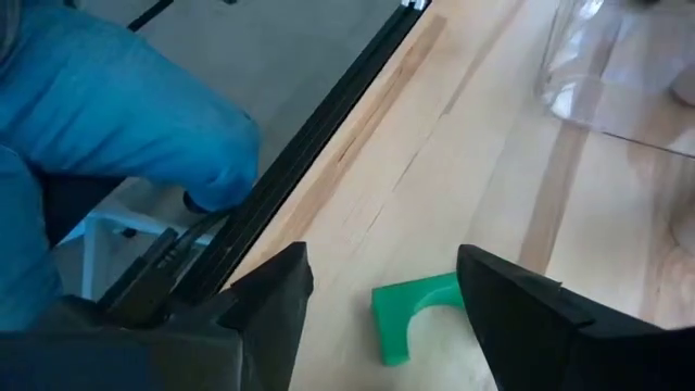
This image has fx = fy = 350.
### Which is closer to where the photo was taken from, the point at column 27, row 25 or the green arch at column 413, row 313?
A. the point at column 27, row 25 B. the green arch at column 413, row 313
B

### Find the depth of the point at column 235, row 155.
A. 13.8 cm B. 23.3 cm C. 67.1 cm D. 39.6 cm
C

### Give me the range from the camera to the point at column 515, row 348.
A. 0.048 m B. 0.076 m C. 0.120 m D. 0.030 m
B

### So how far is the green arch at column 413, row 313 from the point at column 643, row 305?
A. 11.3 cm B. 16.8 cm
A

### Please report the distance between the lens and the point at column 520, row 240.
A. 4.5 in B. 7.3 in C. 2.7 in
B

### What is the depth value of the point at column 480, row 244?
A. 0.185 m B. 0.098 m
A

